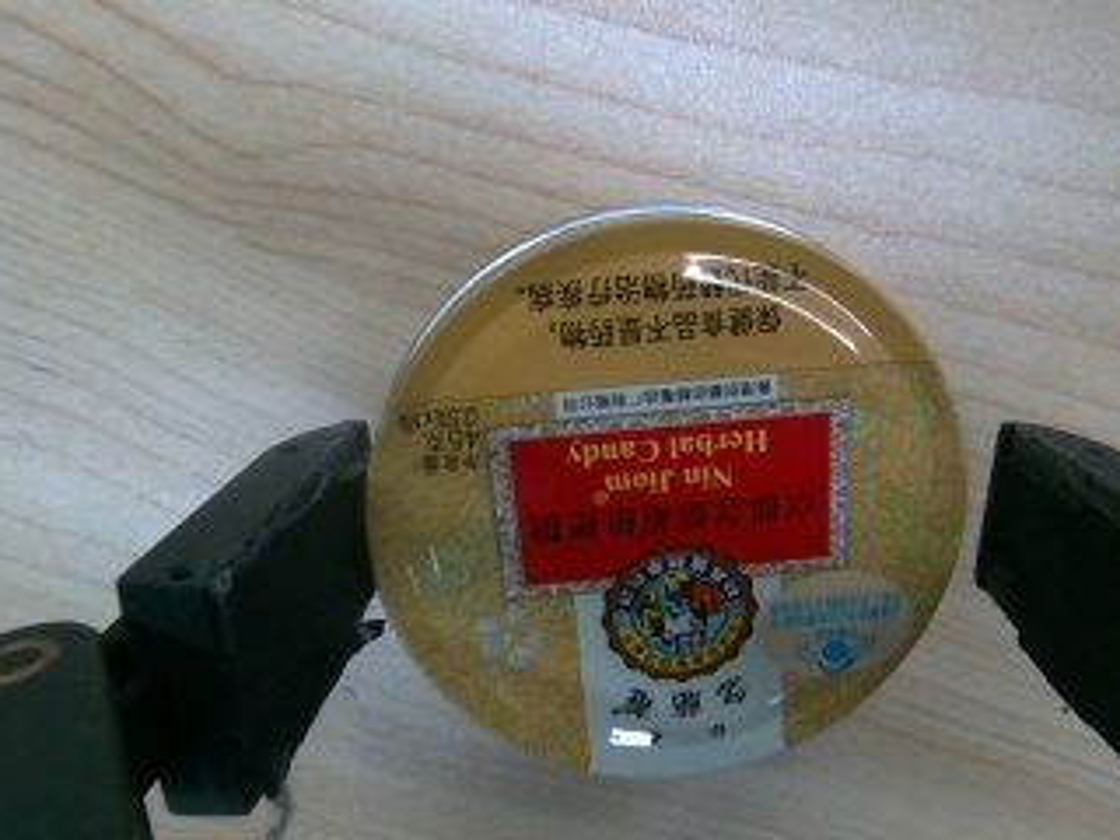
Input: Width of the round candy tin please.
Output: 6.0 cm
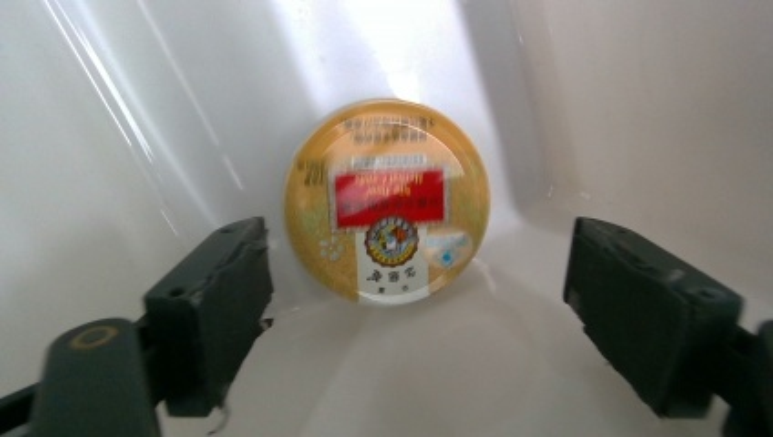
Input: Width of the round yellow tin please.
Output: 6.5 cm
